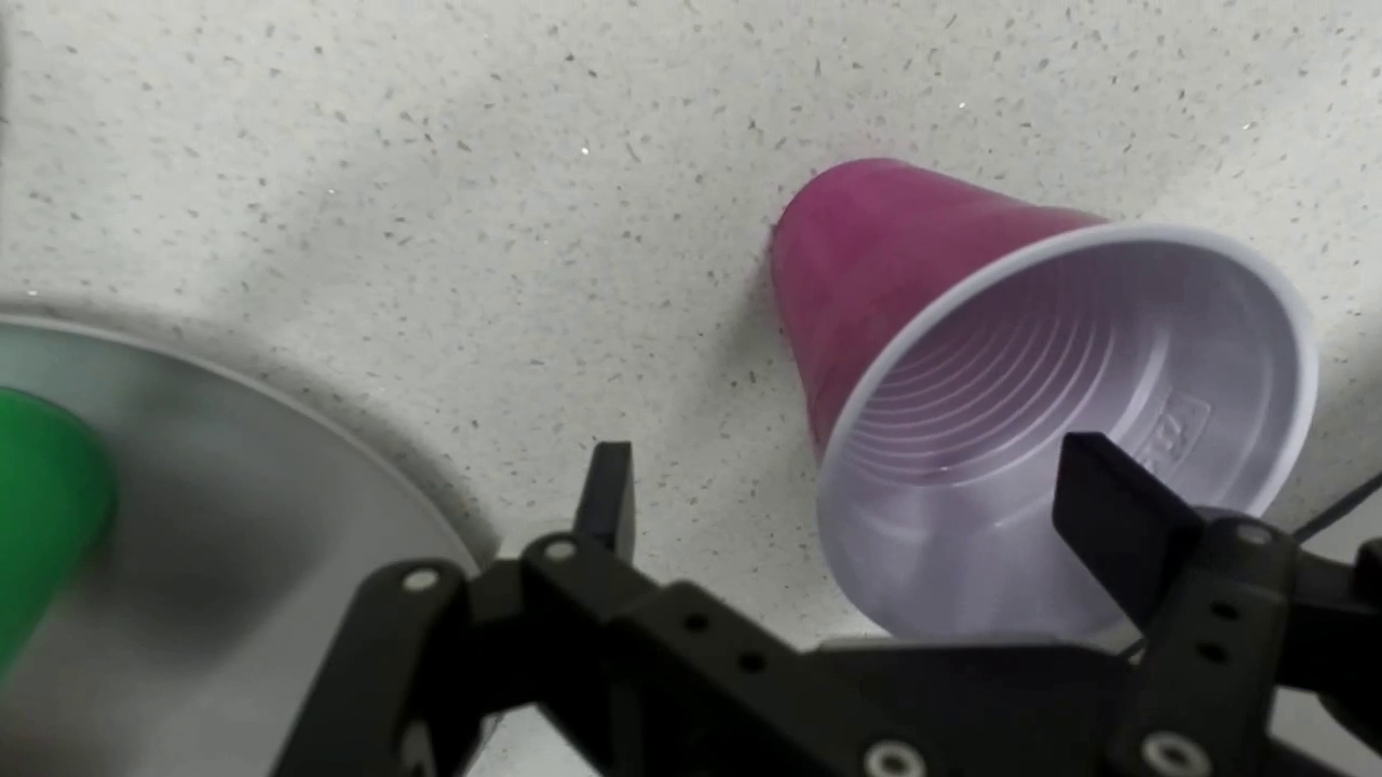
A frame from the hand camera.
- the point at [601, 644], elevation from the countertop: 0.155 m
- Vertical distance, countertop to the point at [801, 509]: 0.000 m
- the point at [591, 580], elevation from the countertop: 0.145 m
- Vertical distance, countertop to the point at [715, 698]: 0.170 m
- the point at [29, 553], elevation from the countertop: 0.049 m
